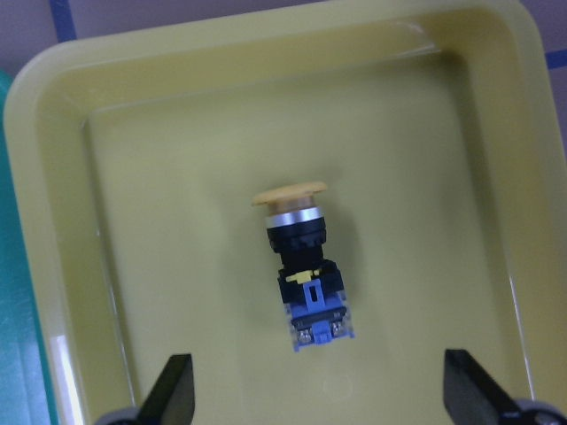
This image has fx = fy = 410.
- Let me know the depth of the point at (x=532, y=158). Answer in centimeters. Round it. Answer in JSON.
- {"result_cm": 22}
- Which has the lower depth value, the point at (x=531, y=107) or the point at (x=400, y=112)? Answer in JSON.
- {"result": "point at (x=531, y=107)"}
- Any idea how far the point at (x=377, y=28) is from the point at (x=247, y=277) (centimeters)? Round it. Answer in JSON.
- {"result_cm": 16}
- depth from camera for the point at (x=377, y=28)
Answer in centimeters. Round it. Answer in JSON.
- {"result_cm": 22}
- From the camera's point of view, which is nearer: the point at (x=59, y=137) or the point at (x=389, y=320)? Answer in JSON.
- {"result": "point at (x=59, y=137)"}
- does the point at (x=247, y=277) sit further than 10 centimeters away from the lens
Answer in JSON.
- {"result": true}
